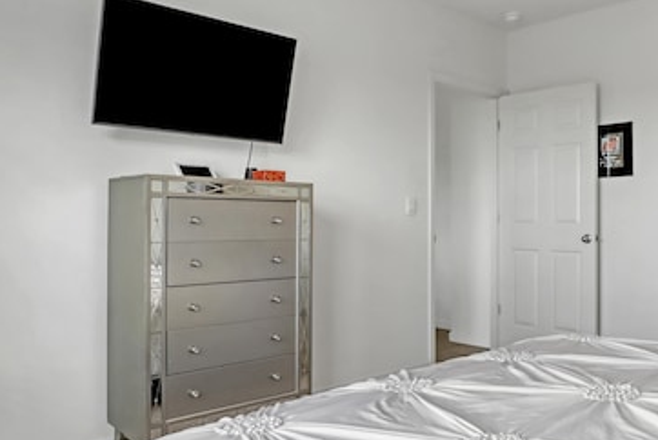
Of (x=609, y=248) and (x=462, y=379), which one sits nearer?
(x=462, y=379)

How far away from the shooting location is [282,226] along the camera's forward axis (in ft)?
10.1

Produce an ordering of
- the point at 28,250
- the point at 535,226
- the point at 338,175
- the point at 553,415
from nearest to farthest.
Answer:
the point at 553,415 < the point at 28,250 < the point at 338,175 < the point at 535,226

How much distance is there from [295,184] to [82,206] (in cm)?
95

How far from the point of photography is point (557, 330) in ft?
15.0

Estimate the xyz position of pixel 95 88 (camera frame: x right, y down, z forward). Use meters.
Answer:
(-1.00, -0.57, 2.85)

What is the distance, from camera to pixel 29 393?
2.84 m

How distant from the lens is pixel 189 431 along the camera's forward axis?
4.71 ft

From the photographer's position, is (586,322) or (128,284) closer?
(128,284)

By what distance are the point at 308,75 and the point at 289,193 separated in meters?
0.99

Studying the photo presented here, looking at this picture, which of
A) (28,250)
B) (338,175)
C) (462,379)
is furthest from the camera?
(338,175)

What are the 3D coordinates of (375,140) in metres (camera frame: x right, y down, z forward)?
(0.31, -0.52, 4.08)

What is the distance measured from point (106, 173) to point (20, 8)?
2.51ft

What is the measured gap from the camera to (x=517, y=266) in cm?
483

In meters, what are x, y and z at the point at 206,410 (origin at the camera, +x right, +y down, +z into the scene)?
(-0.53, 0.83, 2.85)

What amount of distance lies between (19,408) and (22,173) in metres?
0.98

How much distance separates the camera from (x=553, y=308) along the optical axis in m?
4.57

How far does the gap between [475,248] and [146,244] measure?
3199mm

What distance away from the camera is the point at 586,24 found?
449 cm

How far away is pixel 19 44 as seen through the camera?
9.18ft

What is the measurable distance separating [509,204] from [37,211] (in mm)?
3354

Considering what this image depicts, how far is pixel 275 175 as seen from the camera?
3.19 metres
